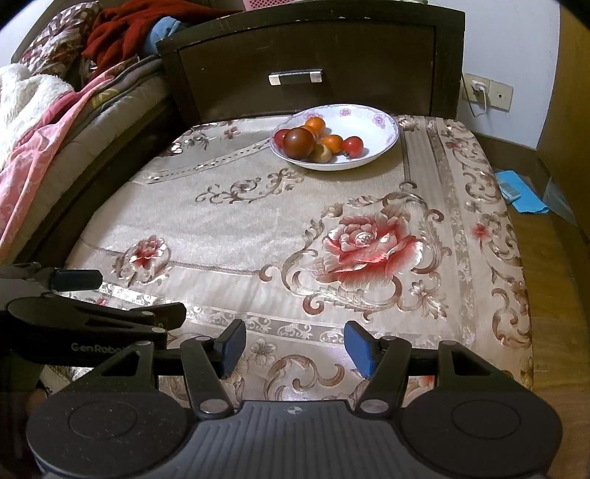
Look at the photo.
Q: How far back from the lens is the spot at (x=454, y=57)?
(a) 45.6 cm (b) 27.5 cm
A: b
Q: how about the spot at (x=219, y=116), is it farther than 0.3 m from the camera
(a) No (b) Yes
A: b
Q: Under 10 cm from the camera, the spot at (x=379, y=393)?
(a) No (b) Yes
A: b
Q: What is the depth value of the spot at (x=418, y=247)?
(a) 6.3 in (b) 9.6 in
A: b
